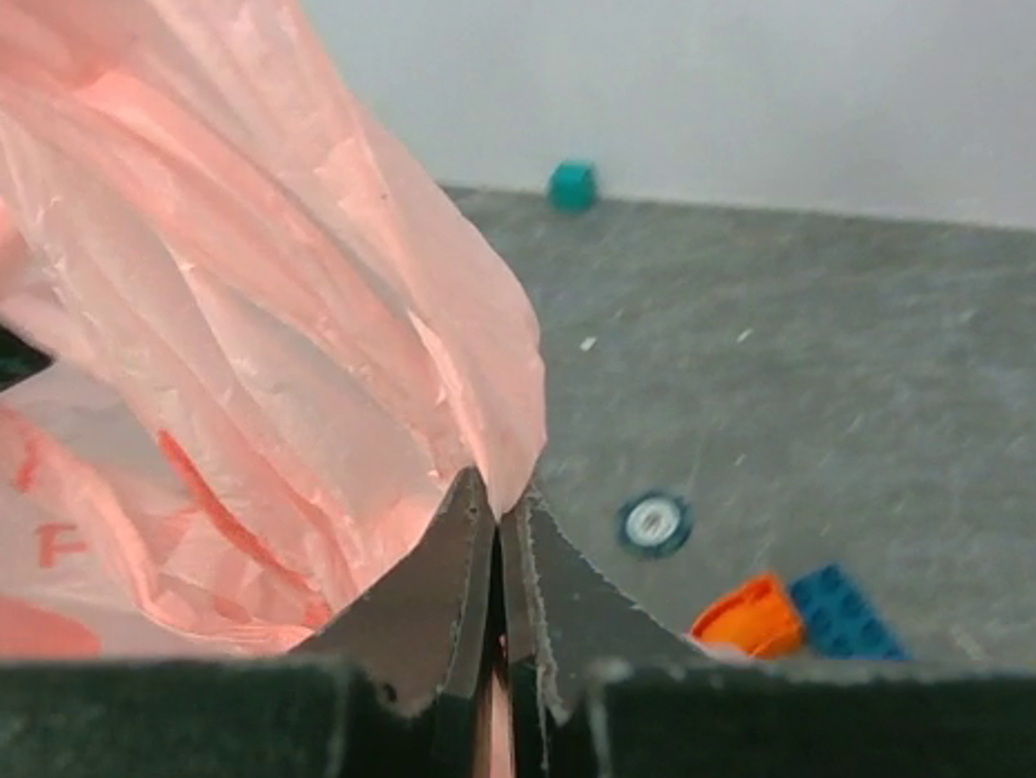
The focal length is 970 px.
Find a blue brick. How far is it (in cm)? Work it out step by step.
Pixel: (852, 636)
Edge pixels: (813, 647), (870, 604)
Size in pixels = √((870 - 813)² + (647 - 604)²) = 71 px
Actual size ≈ 3.3 cm
Distance from the camera = focal length × actual size / size in pixels = 970 × 3.3 / 71 = 45.1 cm
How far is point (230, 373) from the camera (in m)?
0.14
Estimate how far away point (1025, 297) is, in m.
0.56
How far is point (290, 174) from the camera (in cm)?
13.6
